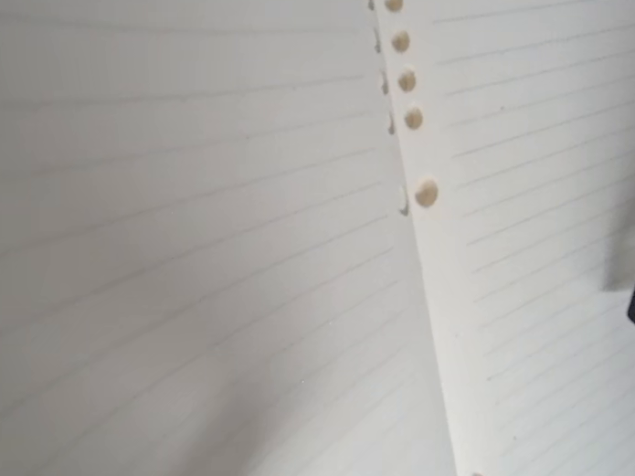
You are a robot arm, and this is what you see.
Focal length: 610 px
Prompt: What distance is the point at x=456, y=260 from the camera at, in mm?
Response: Roughly 184 millimetres from the viewpoint.

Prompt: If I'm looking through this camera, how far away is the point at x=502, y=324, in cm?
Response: I'd estimate 19.6 centimetres.

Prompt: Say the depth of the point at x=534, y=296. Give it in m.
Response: About 0.204 metres from the camera.

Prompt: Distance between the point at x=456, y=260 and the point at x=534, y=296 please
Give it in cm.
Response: roughly 3.8 centimetres

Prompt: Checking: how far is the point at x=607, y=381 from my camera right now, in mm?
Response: The point at x=607, y=381 sits about 231 millimetres away.

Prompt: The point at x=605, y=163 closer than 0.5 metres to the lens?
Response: Yes.

